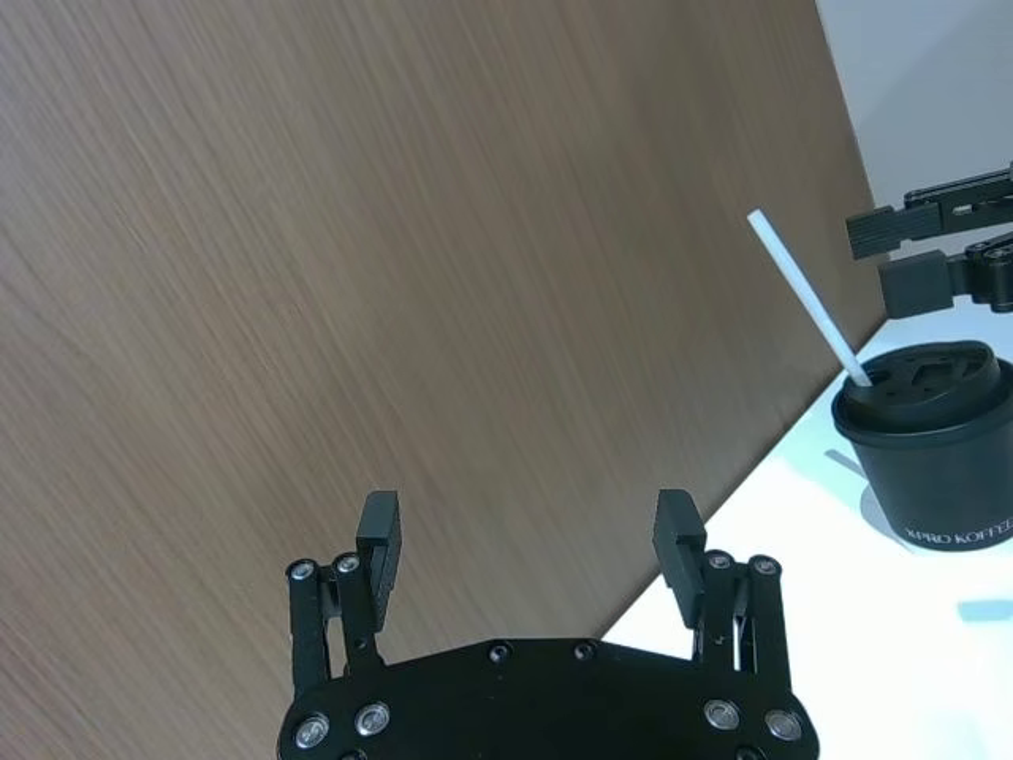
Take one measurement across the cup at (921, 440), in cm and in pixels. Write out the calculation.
Real span ≈ 11.2 cm
Edges: (921, 345), (921, 547)
Span in the image = 547 - 345 = 202 px
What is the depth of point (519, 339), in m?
0.382
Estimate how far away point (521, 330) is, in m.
0.382
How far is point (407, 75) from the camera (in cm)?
34.0
